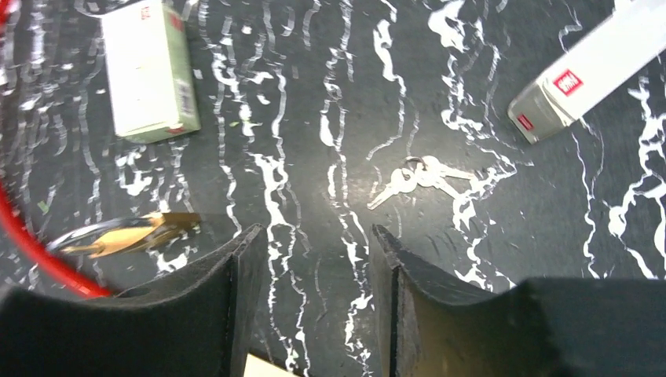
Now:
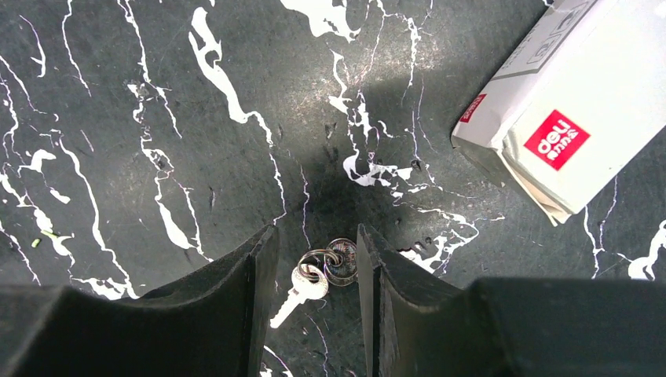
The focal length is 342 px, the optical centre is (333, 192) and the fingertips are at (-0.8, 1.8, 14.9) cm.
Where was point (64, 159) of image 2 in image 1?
[275, 80]
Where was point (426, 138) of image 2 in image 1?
[494, 109]
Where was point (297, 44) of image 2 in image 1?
[433, 48]
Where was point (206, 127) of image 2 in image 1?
[368, 78]
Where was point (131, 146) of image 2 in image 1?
[320, 81]
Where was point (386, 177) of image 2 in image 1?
[466, 126]
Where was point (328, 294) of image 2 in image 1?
[414, 191]
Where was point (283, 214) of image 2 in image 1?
[399, 136]
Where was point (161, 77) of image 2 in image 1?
[352, 49]
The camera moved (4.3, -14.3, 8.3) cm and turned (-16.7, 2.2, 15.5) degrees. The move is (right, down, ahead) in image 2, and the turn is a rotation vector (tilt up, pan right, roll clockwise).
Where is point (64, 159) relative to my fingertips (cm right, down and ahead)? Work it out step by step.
Match in image 1: (275, 80)
Lens distortion: small
Corrected for the turn = (275, 80) rotated by (16.7, -2.2, -15.5) degrees = (205, -20)
Parallax in y = -20 - 159 = -179 px
Pixels from centre = -20 - 192 = -212 px
Depth = (focal length × move down - pixels from centre × move ahead) / parallax = (342 × (-14.3) - (-212) × 8.3) / (-179) = (-4890.6 - (-1759.6)) / (-179) = -3131 / (-179) = 17.5 cm
Right of the camera ≈ -14.0 cm
Down from the camera ≈ -1.7 cm
From the fingertips = (right, down, depth) - fingertips = (-14.0, -1.7, 17.5) - (-0.8, 1.8, 14.9) = (-13.2, -3.5, 2.6) cm
Between the fingers? no
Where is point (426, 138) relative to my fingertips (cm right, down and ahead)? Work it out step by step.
Match in image 1: (494, 109)
Lens distortion: small
Corrected for the turn = (494, 109) rotated by (16.7, -2.2, -15.5) degrees = (454, -51)
Parallax in y = -51 - 138 = -189 px
Pixels from centre = -51 - 192 = -243 px
Depth = (focal length × move down - pixels from centre × move ahead) / parallax = (342 × (-14.3) - (-243) × 8.3) / (-189) = (-4890.6 - (-2016.9)) / (-189) = -2873.7 / (-189) = 15.2 cm
Right of the camera = (x - centre x) × depth / focal length = (426 - 333) × 15.2 / 342 = 4.1 cm
Down from the camera = (y - centre y) × depth / focal length = (138 - 192) × 15.2 / 342 = -2.4 cm
From the fingertips = (right, down, depth) - fingertips = (4.1, -2.4, 15.2) - (-0.8, 1.8, 14.9) = (4.9, -4.2, 0.3) cm
Between the fingers? no
